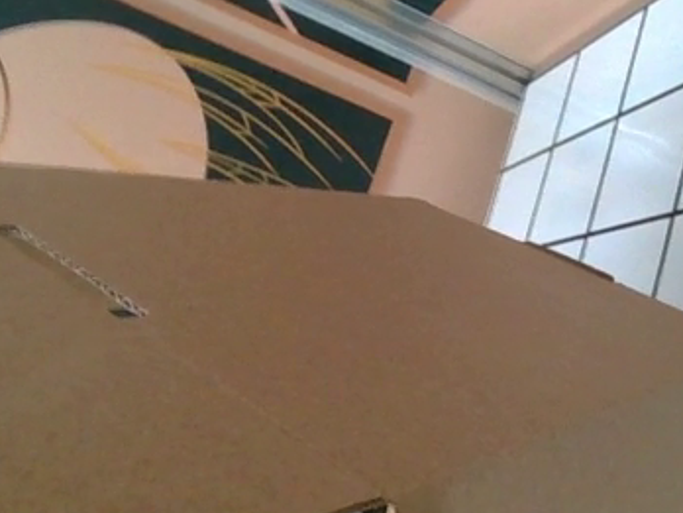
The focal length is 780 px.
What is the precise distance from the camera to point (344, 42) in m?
0.842

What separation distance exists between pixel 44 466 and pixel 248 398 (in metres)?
0.030

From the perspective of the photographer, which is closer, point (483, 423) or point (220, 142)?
point (483, 423)

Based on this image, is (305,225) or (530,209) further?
(530,209)

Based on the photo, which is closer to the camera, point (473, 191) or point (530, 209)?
point (530, 209)

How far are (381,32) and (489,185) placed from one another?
0.663 feet

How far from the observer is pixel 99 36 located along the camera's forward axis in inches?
30.73

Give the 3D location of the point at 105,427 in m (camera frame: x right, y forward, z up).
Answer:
(-0.028, 0.094, -0.020)

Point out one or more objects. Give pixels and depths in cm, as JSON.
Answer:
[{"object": "paper box", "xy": [173, 376], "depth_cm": 10.9}]

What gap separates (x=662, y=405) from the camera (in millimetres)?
151

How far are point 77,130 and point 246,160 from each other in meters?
0.161

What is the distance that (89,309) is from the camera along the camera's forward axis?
0.125 metres

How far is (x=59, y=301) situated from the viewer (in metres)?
0.125

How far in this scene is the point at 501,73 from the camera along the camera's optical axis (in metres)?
0.858

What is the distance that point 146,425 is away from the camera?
96 millimetres

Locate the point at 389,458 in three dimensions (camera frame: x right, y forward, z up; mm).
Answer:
(6, 99, -26)

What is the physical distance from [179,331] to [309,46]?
74.6 centimetres

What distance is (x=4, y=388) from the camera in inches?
3.86
